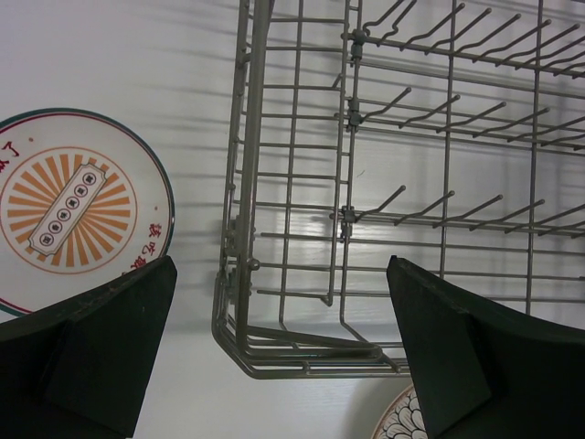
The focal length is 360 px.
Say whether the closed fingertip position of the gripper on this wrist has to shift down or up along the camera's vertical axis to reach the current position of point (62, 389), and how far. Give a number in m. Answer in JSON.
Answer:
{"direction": "down", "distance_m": 0.018}

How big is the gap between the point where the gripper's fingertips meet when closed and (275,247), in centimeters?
22.3

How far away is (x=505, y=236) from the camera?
423mm

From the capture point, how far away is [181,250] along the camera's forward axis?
36.3cm

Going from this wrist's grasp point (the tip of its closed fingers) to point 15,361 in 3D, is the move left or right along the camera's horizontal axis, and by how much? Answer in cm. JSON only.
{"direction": "left", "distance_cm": 4.4}

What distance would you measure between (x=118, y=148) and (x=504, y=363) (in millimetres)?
358

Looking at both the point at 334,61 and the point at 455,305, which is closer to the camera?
the point at 455,305

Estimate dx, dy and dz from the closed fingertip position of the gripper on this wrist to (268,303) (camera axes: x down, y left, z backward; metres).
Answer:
(0.069, 0.023, -0.228)

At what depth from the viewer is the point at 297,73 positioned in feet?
1.257

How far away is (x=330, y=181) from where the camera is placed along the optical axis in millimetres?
386

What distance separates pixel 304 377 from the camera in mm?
236

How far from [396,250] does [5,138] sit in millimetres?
397

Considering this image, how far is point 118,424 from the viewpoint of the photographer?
0.101 m

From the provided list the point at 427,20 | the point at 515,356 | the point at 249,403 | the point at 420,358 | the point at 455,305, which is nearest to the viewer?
the point at 515,356

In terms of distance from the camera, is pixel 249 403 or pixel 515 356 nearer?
pixel 515 356

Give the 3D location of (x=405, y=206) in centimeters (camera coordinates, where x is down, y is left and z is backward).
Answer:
(-1.5, -12.2, -40.1)

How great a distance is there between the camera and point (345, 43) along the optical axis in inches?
13.82

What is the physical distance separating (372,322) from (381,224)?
0.357 ft

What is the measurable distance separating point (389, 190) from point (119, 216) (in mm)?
283

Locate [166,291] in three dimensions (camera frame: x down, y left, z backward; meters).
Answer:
(0.028, 0.051, -0.139)

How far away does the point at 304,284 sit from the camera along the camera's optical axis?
14.97 inches

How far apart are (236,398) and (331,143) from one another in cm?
28.6

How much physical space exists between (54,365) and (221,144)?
12.66 inches

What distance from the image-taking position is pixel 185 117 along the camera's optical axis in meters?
0.369

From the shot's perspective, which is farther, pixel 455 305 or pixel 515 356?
pixel 455 305

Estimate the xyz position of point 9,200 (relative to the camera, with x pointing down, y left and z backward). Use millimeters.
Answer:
(-17, 266, -328)

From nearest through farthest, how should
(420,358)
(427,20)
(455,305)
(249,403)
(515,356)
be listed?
(515,356) < (455,305) < (420,358) < (249,403) < (427,20)
